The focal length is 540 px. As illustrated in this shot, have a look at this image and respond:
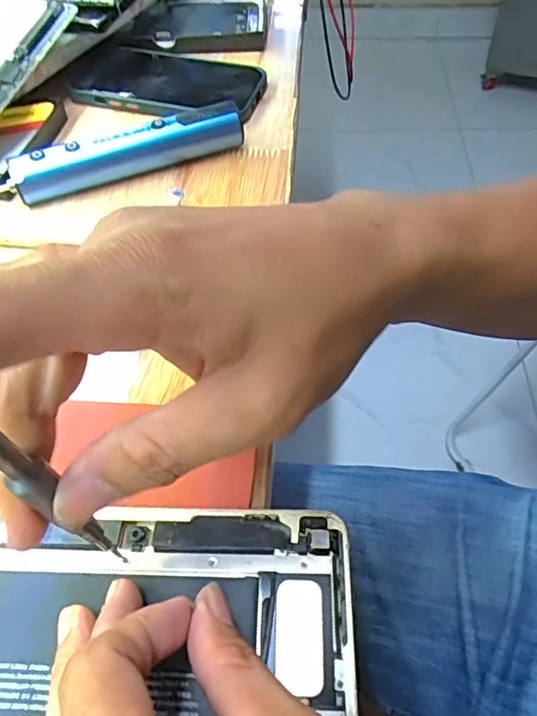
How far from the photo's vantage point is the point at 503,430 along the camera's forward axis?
994 millimetres

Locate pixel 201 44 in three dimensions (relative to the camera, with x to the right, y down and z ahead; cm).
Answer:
(-5.8, -27.1, 46.5)

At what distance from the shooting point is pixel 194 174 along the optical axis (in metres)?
0.370

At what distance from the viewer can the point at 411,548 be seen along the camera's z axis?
38.8cm

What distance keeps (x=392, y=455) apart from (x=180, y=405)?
37.20 inches

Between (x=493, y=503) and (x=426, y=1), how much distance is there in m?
2.222

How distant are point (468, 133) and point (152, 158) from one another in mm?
1530

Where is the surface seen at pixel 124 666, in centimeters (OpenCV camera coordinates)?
(-3.7, 7.9, 13.7)

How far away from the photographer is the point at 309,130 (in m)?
1.699

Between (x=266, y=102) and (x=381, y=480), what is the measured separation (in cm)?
31.6

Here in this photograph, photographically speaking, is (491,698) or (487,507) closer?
(491,698)

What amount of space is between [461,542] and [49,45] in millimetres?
468

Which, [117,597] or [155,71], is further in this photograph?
[155,71]

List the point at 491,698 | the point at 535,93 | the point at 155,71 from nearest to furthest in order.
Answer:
the point at 491,698 < the point at 155,71 < the point at 535,93

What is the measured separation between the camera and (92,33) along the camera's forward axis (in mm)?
428

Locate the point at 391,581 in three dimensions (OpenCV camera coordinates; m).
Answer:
(0.088, 0.160, 0.385)

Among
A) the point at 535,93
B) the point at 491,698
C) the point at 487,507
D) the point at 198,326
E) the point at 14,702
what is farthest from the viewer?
the point at 535,93

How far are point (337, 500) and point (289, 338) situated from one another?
0.321 m

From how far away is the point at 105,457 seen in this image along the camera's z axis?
145 millimetres

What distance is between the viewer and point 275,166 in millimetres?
374

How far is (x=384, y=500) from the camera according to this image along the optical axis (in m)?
0.419

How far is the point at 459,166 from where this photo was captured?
155.0cm

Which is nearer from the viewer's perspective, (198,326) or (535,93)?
(198,326)
